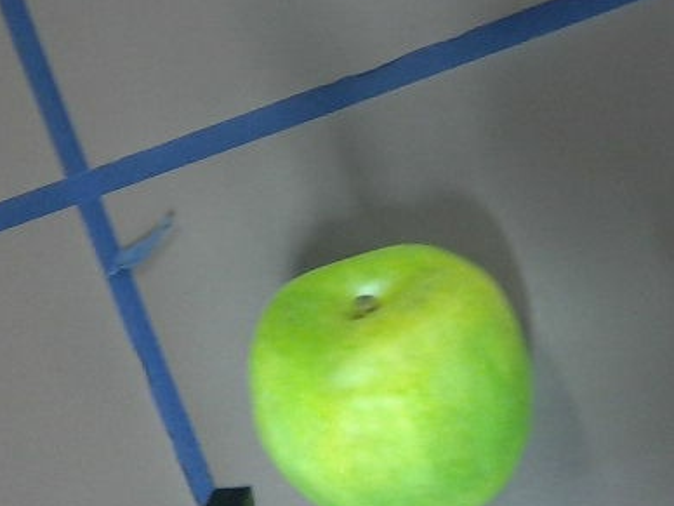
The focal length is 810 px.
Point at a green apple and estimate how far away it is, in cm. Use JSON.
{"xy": [391, 360], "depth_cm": 21.5}
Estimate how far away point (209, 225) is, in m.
0.283
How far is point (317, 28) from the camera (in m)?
0.272
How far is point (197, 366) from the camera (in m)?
0.288
